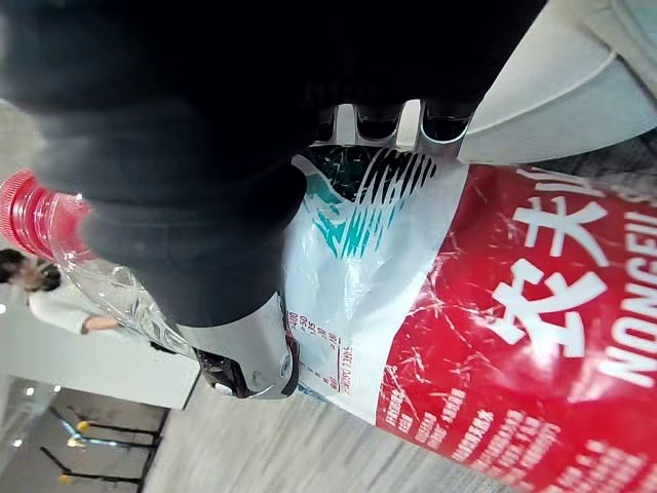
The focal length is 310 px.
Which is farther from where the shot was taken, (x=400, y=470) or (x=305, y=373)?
(x=400, y=470)

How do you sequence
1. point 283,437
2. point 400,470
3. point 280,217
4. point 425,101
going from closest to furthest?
point 280,217, point 425,101, point 400,470, point 283,437

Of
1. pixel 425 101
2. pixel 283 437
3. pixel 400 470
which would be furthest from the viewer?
pixel 283 437

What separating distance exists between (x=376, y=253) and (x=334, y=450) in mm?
1044

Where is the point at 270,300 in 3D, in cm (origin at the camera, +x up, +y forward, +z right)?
(-1.0, 7.7, -1.3)

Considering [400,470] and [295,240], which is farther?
[400,470]

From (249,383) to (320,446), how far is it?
110.1 cm

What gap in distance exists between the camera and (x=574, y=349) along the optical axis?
0.069 metres

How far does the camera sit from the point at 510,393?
0.243ft

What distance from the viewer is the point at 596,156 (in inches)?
21.66

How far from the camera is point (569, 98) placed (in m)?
0.313

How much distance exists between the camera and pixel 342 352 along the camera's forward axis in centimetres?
9.0

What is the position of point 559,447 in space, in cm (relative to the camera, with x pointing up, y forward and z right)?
(-4.4, 7.1, 5.6)

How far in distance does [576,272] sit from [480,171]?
3.5cm

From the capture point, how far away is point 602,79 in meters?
0.287

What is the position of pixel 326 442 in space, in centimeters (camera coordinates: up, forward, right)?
(-59.5, 99.6, 1.5)

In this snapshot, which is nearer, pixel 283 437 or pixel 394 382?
pixel 394 382

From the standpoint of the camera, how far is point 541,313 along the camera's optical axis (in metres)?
0.073

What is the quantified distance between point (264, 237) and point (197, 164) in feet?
0.065

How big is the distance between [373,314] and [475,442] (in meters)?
0.044

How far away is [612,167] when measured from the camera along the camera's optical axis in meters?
0.526

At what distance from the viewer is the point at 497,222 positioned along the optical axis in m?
0.081

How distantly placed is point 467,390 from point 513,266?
0.111 feet
